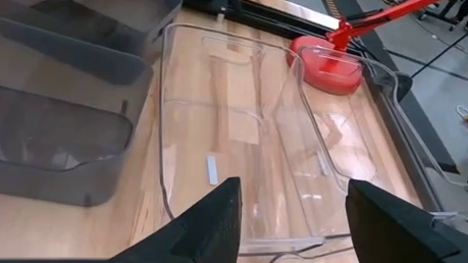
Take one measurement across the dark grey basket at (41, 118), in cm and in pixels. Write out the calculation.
Actual span ≈ 15.4 cm
Opposite edges: (4, 192), (50, 32)
Span in the image = sqrt((50 - 4)^2 + (192 - 32)^2) = 166 px
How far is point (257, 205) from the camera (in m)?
0.37
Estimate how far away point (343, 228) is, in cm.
39.7
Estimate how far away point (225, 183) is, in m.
0.10
